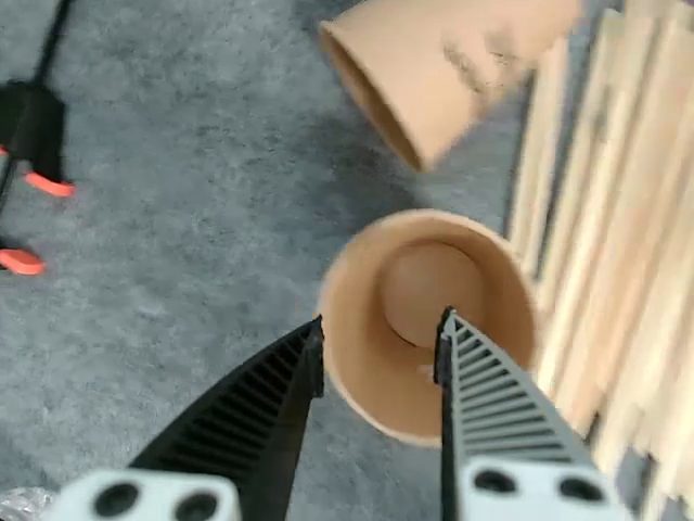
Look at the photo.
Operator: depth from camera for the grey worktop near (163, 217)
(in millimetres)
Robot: 271 millimetres
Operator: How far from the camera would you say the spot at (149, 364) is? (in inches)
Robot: 10.9 inches
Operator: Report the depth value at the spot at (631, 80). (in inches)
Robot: 8.6 inches
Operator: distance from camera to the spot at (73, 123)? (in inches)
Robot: 11.0 inches
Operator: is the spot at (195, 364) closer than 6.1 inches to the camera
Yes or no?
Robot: No
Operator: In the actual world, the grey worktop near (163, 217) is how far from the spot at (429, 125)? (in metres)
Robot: 0.161 metres
